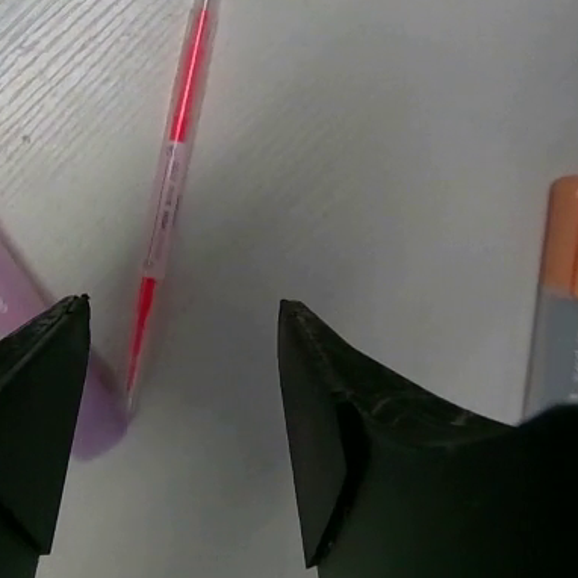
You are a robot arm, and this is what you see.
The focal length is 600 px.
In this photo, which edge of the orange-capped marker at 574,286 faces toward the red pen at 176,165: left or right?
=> left
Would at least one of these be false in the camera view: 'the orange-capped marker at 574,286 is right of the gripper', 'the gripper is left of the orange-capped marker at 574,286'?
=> no
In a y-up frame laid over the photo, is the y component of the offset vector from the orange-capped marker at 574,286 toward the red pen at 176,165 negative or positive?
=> positive
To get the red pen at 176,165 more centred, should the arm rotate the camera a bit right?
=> no
